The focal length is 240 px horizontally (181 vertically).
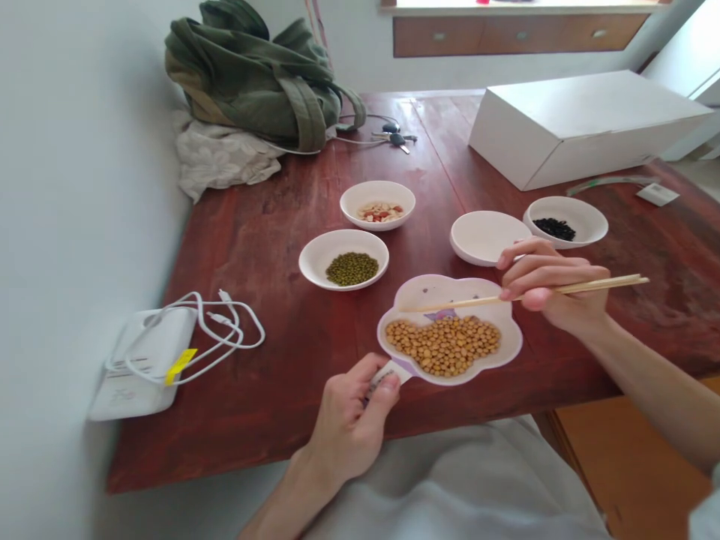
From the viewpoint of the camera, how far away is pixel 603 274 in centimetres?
16.3

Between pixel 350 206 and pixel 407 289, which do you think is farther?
pixel 350 206

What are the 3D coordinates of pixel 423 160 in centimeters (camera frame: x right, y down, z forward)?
(13.7, -31.7, 49.3)

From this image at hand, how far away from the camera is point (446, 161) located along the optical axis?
0.48m

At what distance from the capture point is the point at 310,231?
42.8cm

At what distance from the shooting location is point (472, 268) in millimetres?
345

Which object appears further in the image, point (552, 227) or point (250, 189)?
point (250, 189)

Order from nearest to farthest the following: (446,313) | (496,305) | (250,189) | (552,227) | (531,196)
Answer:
(496,305), (446,313), (552,227), (531,196), (250,189)

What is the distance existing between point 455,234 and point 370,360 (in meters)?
0.24

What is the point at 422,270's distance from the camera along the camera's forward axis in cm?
35.8

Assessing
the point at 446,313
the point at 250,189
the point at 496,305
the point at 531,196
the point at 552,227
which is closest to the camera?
the point at 496,305

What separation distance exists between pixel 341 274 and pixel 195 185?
0.36 metres

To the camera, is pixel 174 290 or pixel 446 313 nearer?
pixel 446 313

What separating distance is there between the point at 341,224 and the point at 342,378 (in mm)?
314

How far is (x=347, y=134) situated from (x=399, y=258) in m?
0.45

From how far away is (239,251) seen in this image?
0.42m

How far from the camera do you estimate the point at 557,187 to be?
0.41 m

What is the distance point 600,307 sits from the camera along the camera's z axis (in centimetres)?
17.5

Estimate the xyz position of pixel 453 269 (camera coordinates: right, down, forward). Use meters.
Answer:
(0.143, 0.000, 0.348)

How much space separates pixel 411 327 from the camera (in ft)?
0.87

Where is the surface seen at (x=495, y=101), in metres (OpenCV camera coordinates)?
(0.241, -0.405, 0.382)

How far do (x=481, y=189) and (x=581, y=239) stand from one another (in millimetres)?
217

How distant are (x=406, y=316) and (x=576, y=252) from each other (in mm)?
332
